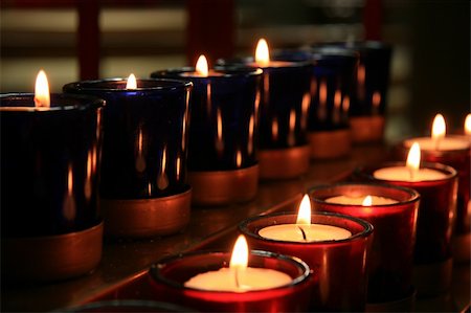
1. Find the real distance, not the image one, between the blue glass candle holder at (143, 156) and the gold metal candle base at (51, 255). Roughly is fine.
Approx. 0.08 m.
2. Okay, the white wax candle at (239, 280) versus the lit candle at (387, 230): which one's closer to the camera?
The white wax candle.
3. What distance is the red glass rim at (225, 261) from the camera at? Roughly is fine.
Approx. 0.55 m.
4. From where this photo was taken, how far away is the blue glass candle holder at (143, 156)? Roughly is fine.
Approx. 0.60 m.
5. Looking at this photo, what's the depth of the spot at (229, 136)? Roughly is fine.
Approx. 0.66 m.
